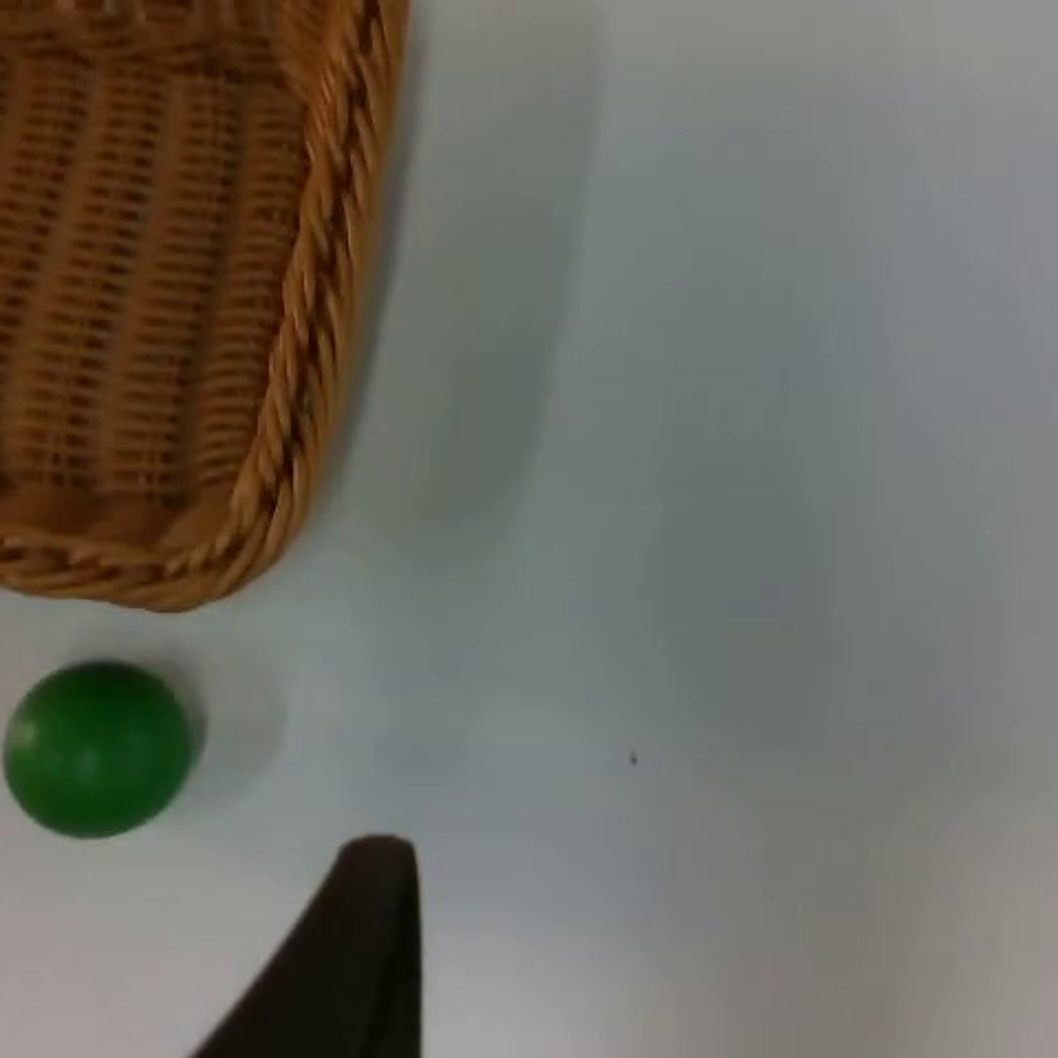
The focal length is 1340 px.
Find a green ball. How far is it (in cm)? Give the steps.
Pixel: (100, 732)
Edges: (71, 669), (124, 830)
Apparent span = √((124 − 71)² + (830 − 669)²) = 169 px
Real span ≈ 4.2 cm
Distance from the camera = focal length × real span / apparent span = 1340 × 4.2 / 169 = 33.3 cm
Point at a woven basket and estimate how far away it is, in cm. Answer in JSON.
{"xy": [71, 225], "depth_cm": 37.4}
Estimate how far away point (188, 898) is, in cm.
34.6
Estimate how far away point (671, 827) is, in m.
0.342
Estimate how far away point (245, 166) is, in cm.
37.7
